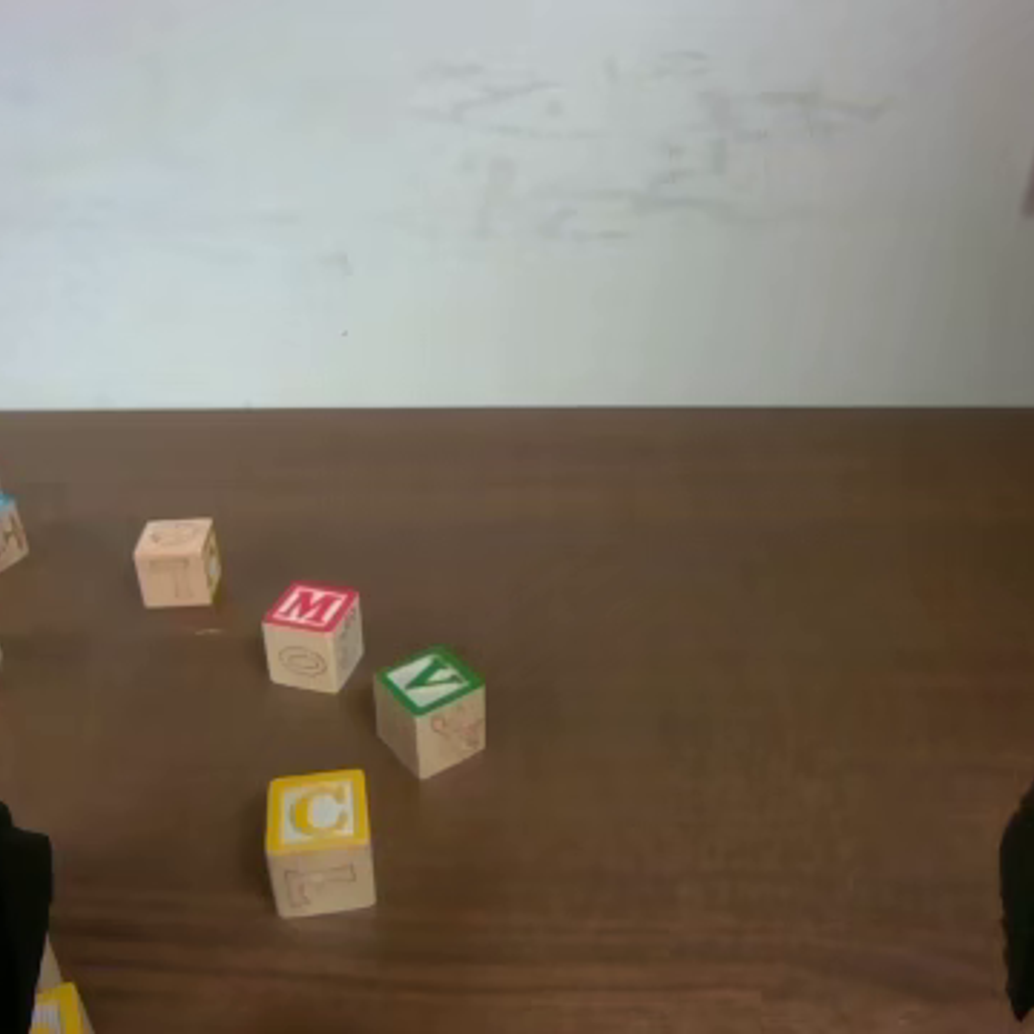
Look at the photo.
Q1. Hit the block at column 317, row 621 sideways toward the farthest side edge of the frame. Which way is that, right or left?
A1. Right.

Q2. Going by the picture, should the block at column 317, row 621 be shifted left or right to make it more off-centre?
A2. Left.

